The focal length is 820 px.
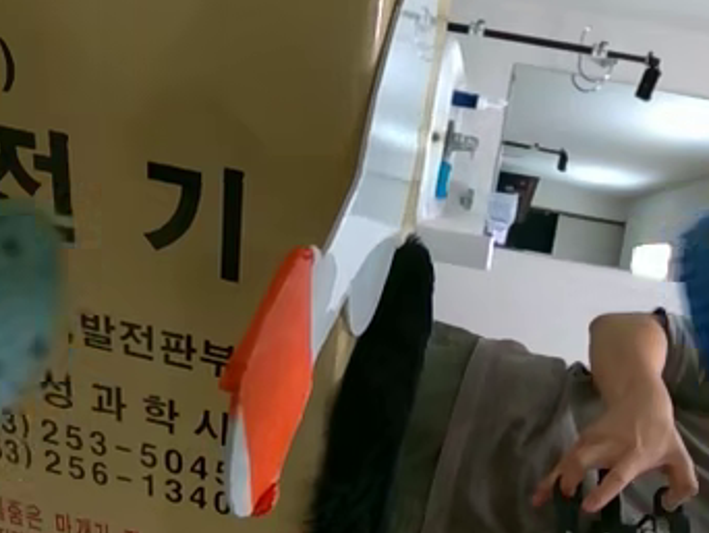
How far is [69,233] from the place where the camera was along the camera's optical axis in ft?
0.448

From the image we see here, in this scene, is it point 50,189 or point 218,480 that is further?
point 218,480

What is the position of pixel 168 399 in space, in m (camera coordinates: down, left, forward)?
(0.024, 0.033, 0.152)

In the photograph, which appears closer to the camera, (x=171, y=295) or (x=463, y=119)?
(x=171, y=295)

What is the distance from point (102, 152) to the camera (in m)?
0.127

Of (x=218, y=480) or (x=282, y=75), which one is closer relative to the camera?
(x=282, y=75)

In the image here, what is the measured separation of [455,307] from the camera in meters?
2.493

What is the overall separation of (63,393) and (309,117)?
7.7cm

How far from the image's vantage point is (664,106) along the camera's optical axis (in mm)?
2410

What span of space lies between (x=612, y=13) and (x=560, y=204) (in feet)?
2.369

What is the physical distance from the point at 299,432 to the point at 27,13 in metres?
0.082

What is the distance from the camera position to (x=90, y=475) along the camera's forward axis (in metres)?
0.168

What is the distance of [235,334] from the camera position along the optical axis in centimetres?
14.2

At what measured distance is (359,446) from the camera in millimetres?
155

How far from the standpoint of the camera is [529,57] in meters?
2.374

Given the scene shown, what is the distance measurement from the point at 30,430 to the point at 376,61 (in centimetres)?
10.3

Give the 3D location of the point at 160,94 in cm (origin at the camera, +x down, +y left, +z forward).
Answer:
(-2.5, 2.8, 12.0)
